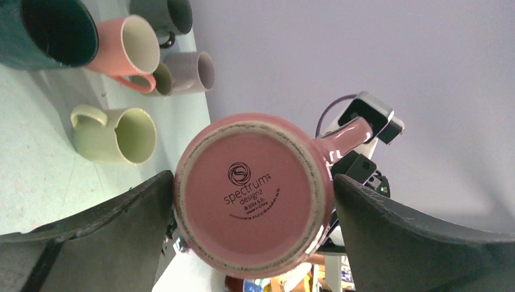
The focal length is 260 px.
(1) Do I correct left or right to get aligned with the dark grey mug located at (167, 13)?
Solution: From the hand's current position, the dark grey mug located at (167, 13) is to the left.
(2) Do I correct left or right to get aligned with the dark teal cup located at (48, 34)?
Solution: From the hand's current position, the dark teal cup located at (48, 34) is to the left.
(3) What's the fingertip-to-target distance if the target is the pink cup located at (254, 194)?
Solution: Straight-line range from the fingertips to the pink cup located at (254, 194): 2.7 cm.
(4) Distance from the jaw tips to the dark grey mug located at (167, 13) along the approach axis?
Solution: In the gripper's forward direction, the gap from the tips to the dark grey mug located at (167, 13) measures 40.5 cm.
